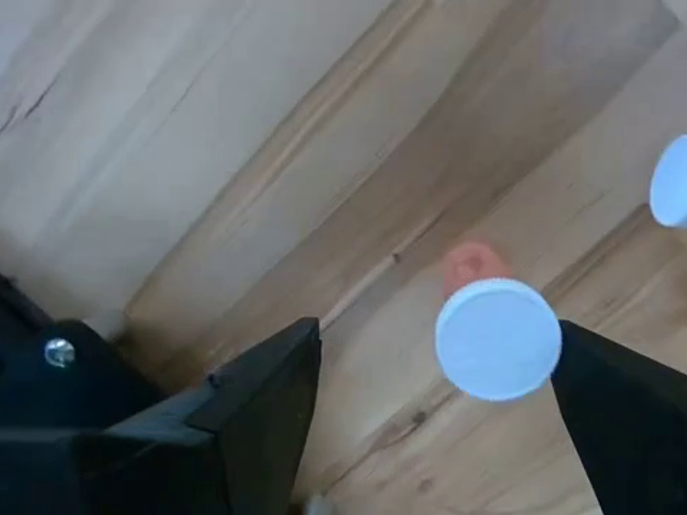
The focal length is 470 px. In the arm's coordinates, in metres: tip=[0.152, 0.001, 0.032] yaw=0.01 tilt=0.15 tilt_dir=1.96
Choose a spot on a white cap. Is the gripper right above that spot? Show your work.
White cap: at (497, 339)
Where the gripper would land: (443, 342)
Gap right in the image ≈ 0.010 m
Gap up in the image ≈ 0.007 m
Image right, in the arm's axes = (cos(yaw), sin(yaw)) = (cos(0.01), sin(0.01)) = (1.000, 0.010)
Image up, in the arm's axes = (-sin(yaw), cos(yaw)) = (-0.010, 1.000)
Move = gap right × image right + gap up × image up = 0.010 × (1.000, 0.010) + 0.007 × (-0.010, 1.000) = (0.010, 0.007) m
Target = tip + move = (0.152, 0.001) + (0.010, 0.007) = (0.162, 0.008) m
Distance to move = √(0.010² + 0.007²) = 0.012 m
Lined up (within 0.02 m)? 0.012 < 0.02, so yes
